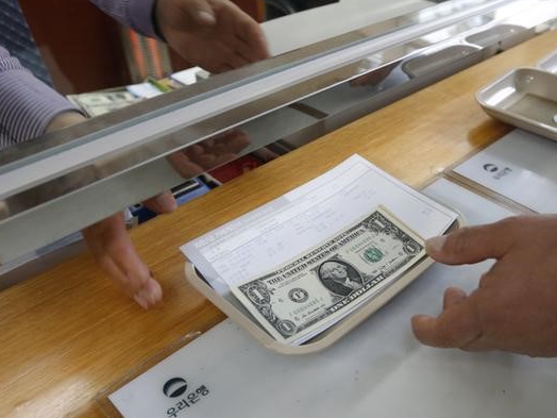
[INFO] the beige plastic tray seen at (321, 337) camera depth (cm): 49
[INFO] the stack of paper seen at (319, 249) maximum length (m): 0.22
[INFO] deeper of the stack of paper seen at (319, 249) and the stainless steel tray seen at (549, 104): stainless steel tray
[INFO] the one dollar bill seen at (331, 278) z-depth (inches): 21
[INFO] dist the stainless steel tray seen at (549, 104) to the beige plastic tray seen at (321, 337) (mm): 469
